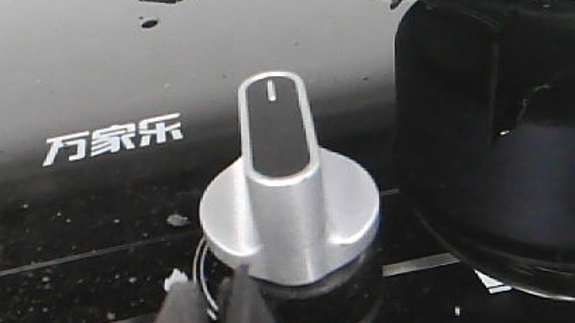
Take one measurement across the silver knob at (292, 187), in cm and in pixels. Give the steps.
Physical size ≈ 3.7 cm
Edge pixels: (230, 166), (379, 217)
Size in pixels = √((379 - 230)² + (217 - 166)²) = 157 px
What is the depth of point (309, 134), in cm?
14.5
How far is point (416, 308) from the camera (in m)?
0.15
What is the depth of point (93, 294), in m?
0.17
